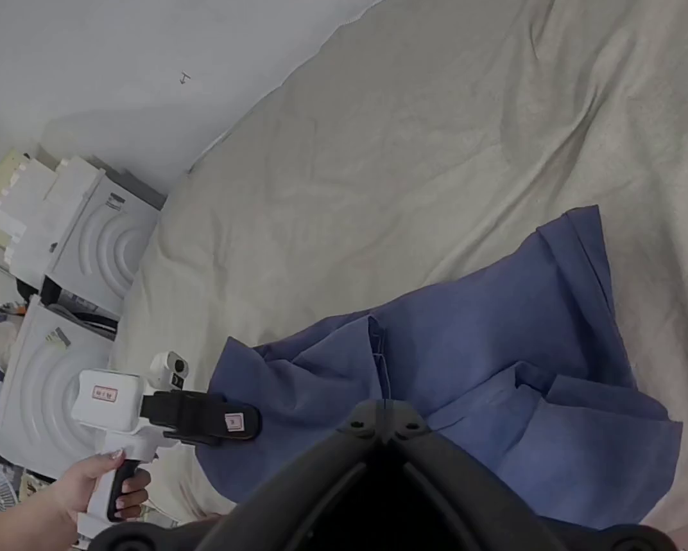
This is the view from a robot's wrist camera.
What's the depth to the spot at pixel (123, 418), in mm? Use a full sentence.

The distance between the lens and the spot at pixel (123, 418) is 316 mm.

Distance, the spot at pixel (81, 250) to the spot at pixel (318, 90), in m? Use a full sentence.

The vector from the spot at pixel (81, 250) to the spot at pixel (318, 90) has a length of 1.153 m.

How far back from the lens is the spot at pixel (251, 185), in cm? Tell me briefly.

The depth of the spot at pixel (251, 185) is 70.3 cm.

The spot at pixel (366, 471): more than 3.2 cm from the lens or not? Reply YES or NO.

YES

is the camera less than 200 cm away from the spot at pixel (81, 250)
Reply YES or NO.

YES

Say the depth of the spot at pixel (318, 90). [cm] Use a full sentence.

The estimated depth of the spot at pixel (318, 90) from the camera is 71.7 cm.

